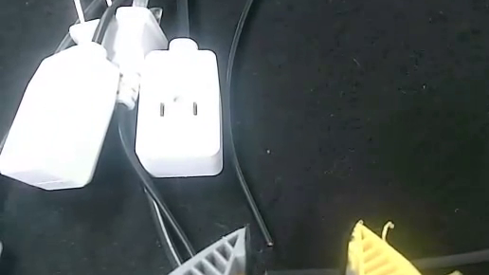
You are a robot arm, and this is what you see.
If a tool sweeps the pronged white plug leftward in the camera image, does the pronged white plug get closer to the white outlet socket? no
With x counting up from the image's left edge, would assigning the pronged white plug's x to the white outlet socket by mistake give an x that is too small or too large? too small
